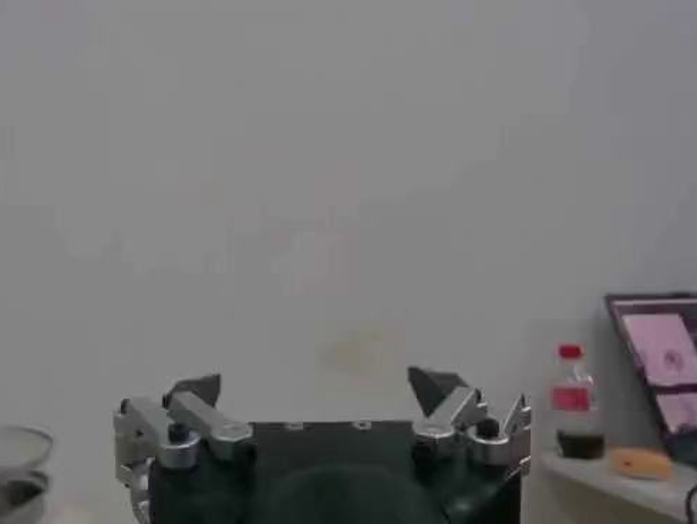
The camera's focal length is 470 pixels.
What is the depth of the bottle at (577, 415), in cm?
69.9
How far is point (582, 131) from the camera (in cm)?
85.1
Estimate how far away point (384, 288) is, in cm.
77.4
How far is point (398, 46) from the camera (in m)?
0.80
